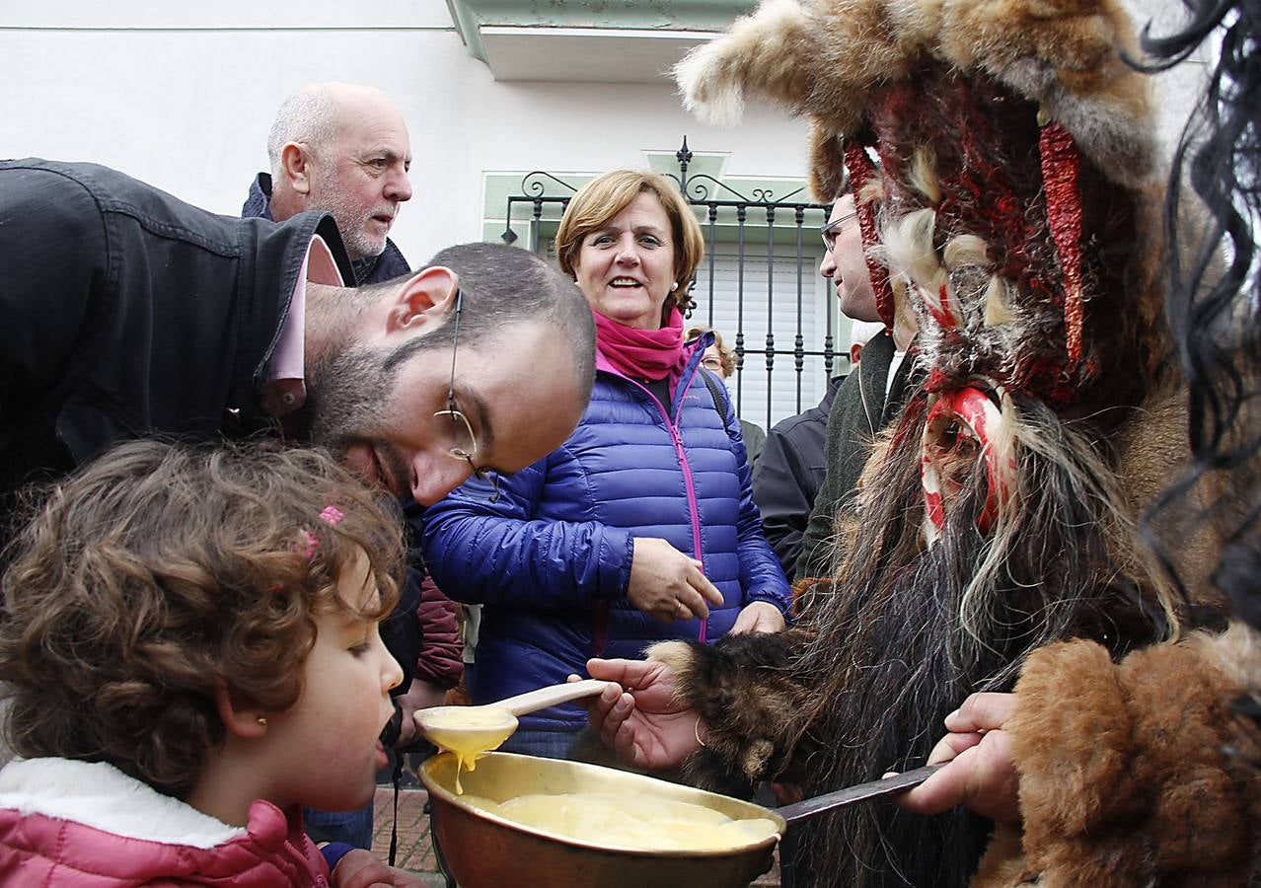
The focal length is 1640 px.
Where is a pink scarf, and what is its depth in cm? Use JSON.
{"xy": [643, 347], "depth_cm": 245.0}
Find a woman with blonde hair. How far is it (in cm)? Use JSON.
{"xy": [617, 483], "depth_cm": 232.7}
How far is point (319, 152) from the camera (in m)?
2.936
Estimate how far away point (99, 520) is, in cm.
160.1
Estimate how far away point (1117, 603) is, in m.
1.716
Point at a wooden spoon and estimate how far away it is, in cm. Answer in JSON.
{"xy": [493, 716], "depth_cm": 173.1}
